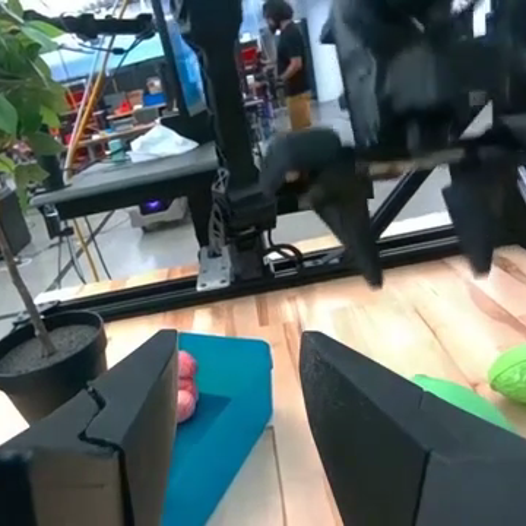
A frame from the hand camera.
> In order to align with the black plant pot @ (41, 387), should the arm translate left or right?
left
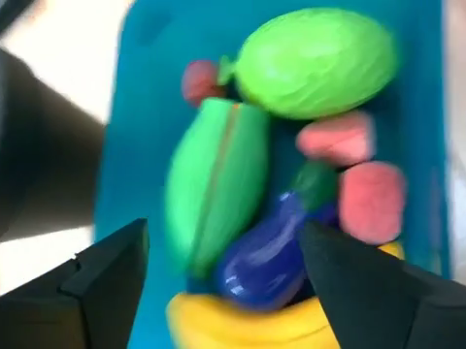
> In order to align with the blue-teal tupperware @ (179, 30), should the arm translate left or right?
left
